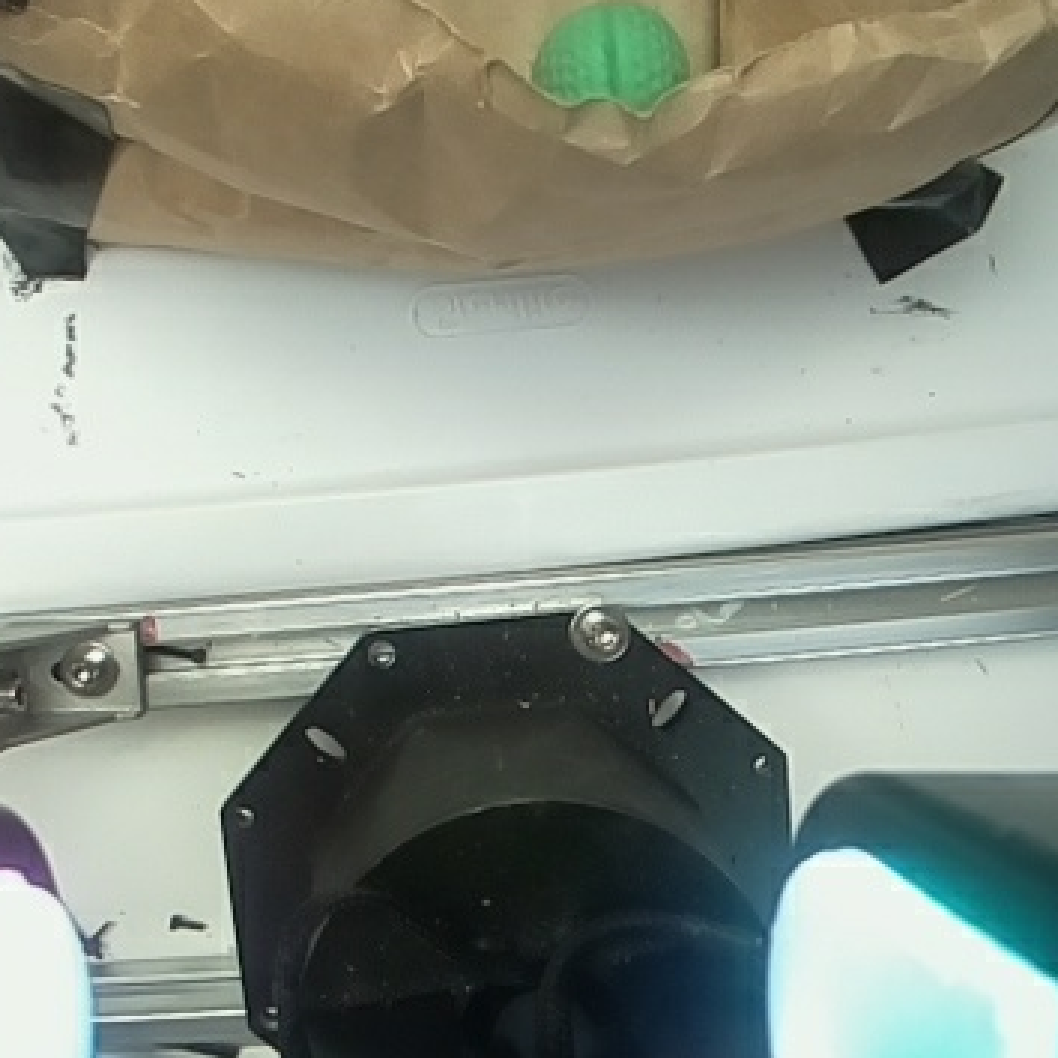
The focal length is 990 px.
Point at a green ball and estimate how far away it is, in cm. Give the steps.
Pixel: (620, 52)
Edge pixels: (541, 46), (690, 64)
Size in the image = sqrt((690 - 541)^2 + (64 - 46)^2) = 150 px
Physical size ≈ 3.9 cm
Distance = focal length * physical size / size in the image = 990 * 3.9 / 150 = 25.7 cm
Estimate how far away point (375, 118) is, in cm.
14.9
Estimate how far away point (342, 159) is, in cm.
16.2
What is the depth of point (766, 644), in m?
0.28
